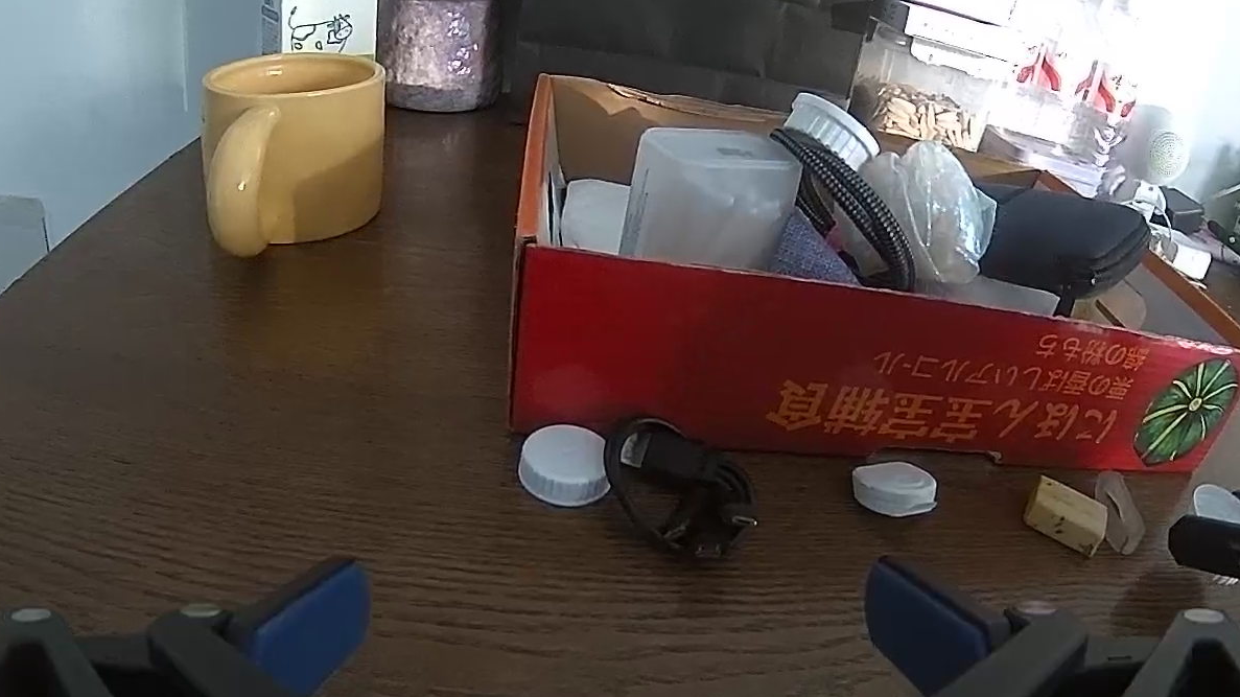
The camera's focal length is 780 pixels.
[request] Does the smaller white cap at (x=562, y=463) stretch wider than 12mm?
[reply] yes
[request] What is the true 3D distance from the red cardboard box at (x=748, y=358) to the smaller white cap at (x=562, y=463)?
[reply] 67mm
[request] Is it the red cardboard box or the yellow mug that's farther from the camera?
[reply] the yellow mug
